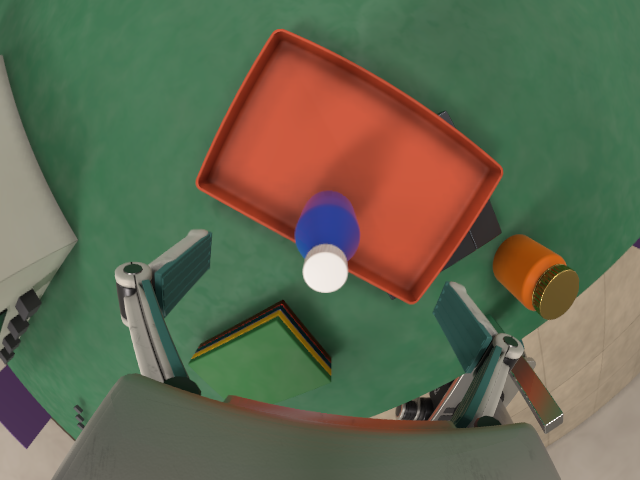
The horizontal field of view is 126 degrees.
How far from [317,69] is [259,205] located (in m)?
0.173

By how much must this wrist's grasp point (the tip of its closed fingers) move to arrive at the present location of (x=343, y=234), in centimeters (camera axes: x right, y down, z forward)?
(1.3, -2.5, 5.7)

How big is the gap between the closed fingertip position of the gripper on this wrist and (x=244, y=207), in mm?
187

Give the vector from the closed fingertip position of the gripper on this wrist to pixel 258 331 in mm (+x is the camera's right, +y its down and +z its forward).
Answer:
(-85, 97, 188)

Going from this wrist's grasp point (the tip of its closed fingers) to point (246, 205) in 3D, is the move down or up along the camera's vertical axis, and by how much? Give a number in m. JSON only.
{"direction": "up", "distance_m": 0.062}

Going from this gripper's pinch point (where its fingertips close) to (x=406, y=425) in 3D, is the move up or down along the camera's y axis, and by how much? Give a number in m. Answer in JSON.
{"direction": "down", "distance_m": 0.020}

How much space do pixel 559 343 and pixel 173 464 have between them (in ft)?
7.119

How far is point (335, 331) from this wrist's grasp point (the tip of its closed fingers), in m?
0.275

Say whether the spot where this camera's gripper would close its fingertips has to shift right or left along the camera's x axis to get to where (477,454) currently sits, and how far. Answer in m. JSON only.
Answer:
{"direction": "right", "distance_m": 0.026}

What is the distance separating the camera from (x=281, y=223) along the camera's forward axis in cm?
34.2

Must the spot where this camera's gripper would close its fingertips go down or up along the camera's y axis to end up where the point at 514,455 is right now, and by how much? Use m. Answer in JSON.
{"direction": "down", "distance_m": 0.024}

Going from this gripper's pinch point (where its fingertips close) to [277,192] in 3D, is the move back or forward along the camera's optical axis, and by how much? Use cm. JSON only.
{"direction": "forward", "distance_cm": 16.4}

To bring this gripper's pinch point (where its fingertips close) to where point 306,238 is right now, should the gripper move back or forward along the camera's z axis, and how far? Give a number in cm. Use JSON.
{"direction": "forward", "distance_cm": 5.9}

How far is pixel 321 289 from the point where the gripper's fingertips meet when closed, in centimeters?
2.6

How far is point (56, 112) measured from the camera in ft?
1.054

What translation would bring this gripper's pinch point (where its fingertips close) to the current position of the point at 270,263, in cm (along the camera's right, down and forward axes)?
(-7.2, 1.1, 21.7)

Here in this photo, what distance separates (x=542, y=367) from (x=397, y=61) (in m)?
2.101

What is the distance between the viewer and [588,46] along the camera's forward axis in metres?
0.250

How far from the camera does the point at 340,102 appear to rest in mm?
299

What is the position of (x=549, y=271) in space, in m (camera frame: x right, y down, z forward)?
(0.264, 0.036, 0.262)
